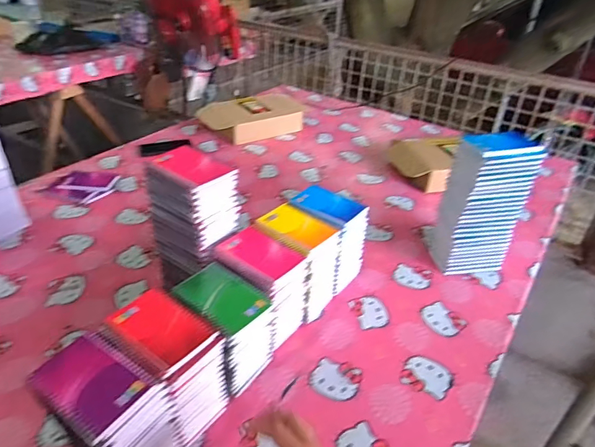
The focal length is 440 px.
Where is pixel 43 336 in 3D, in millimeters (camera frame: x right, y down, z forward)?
(-455, 203, 781)

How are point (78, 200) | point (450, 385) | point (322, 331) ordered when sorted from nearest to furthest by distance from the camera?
point (450, 385) < point (322, 331) < point (78, 200)

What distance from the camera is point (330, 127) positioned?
163.6cm

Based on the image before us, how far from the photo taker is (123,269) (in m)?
0.930

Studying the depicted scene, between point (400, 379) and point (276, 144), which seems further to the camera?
point (276, 144)

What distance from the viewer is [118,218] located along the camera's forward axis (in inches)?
42.56

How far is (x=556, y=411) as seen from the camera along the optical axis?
1666mm

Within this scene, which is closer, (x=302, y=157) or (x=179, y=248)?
(x=179, y=248)

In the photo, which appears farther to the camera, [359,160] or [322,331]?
[359,160]

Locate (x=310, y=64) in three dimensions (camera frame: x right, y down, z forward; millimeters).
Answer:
(58, -725, 1989)

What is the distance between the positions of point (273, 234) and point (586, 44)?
2473 mm

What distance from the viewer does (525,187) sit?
86.6cm

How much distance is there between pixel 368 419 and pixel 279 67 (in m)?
1.801

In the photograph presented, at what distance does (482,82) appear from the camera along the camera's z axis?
160.1 centimetres

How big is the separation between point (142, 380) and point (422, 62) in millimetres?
1553

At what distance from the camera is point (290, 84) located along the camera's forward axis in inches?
81.79

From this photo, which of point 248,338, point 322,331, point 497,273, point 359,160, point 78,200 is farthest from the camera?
point 359,160

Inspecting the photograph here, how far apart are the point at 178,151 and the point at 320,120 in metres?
1.010

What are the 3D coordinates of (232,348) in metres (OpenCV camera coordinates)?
(-0.091, 0.175, 0.613)

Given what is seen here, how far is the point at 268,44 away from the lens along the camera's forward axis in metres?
2.091

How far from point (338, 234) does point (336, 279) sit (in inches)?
4.84

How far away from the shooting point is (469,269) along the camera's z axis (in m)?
0.965

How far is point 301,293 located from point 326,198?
0.680ft
